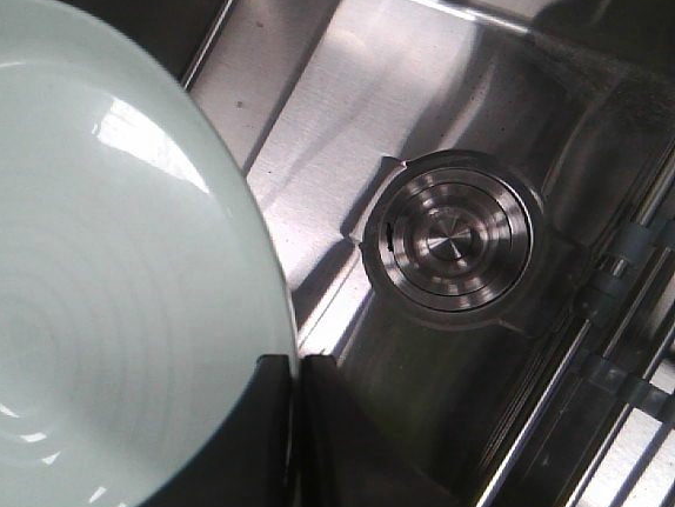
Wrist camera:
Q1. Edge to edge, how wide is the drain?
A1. 117 millimetres

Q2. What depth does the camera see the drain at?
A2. 421 millimetres

